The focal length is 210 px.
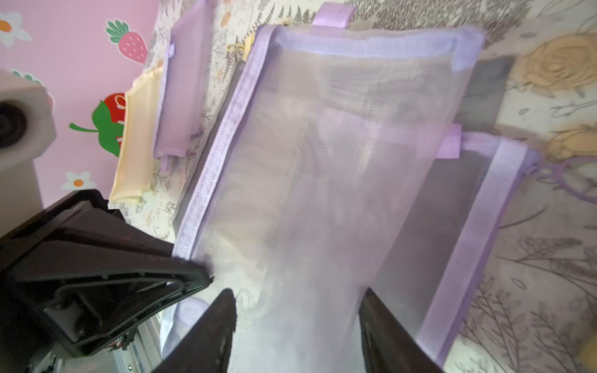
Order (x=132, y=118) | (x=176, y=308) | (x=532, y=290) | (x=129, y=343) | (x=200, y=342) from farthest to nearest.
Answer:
(x=132, y=118) → (x=129, y=343) → (x=176, y=308) → (x=532, y=290) → (x=200, y=342)

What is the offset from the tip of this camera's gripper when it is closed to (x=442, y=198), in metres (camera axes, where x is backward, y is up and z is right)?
(-0.029, 0.042, 0.087)

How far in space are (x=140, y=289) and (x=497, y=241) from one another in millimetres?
196

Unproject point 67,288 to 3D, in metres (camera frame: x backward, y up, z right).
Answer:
(-0.099, -0.047, -0.108)

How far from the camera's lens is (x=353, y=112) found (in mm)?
123

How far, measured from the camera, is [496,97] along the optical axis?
0.384 feet

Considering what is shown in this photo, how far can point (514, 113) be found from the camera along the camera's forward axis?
0.11 meters

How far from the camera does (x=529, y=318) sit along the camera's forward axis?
100 millimetres

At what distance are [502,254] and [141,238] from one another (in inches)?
7.58

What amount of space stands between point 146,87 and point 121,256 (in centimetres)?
40.8

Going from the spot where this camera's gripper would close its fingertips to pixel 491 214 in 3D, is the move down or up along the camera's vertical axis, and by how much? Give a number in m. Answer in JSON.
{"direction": "up", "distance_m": 0.036}

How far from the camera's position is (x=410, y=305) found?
4.99 inches

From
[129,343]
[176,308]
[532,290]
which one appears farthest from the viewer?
[129,343]

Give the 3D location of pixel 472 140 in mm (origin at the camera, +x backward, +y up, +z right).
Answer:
(-118, 22, 100)

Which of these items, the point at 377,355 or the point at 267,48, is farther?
the point at 267,48

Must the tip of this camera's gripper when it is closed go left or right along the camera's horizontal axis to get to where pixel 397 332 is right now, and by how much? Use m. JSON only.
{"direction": "right", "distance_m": 0.033}

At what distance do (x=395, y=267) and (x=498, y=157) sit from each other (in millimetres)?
79

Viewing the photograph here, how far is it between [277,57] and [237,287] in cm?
15.4

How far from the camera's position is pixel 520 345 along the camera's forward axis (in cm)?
10.0

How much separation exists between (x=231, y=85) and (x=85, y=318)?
249mm

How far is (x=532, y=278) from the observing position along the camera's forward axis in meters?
0.10

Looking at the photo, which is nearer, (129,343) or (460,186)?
(460,186)

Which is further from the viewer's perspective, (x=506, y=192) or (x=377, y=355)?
(x=506, y=192)

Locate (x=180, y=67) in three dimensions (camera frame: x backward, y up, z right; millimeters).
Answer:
(-340, 175, -186)

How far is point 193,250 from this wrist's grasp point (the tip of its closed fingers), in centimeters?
6.9

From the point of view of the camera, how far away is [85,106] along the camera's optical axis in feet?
1.67

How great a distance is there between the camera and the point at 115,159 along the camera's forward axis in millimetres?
581
